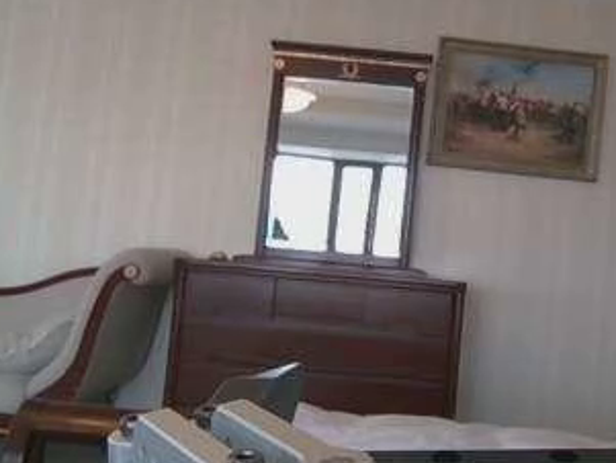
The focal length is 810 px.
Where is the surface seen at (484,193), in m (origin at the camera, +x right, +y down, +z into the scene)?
(0.821, -0.177, 3.701)

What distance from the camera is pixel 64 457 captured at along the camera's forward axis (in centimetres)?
354.7

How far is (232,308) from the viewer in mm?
3330

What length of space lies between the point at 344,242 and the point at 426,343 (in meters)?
0.707

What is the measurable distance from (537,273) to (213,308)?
1.468m

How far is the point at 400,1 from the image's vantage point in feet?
12.363

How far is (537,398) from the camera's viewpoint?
3652 millimetres

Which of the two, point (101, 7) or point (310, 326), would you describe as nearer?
point (310, 326)

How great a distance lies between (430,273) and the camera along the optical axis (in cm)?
371.9

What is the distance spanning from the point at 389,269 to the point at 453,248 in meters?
0.316

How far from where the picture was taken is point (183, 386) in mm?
3344

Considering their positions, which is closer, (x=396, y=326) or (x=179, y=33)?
(x=396, y=326)

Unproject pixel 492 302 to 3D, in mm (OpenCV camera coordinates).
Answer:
(853, 328, 3685)

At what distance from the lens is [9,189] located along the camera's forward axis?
3934 millimetres

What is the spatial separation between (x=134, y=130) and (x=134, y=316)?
0.964 metres

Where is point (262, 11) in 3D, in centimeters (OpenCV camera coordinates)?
(-20.6, -103.7, 383.6)

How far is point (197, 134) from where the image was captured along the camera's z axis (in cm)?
385.1

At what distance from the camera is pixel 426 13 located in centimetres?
375.3

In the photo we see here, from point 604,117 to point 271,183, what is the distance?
1.593 metres

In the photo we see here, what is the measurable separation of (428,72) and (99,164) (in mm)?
1572
